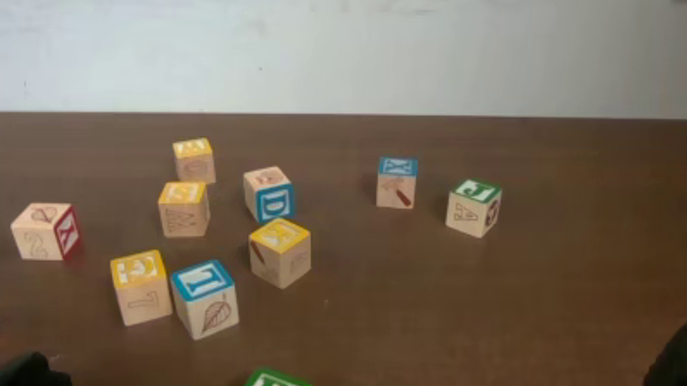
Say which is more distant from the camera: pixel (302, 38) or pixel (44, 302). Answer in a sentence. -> Comparing pixel (44, 302) and pixel (302, 38), the more distant object is pixel (302, 38).
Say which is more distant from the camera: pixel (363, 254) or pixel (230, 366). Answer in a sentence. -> Comparing pixel (230, 366) and pixel (363, 254), the more distant object is pixel (363, 254).
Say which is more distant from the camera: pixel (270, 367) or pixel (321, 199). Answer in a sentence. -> Comparing pixel (321, 199) and pixel (270, 367), the more distant object is pixel (321, 199).
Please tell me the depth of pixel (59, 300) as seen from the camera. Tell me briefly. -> The camera depth at pixel (59, 300) is 35.9 cm.
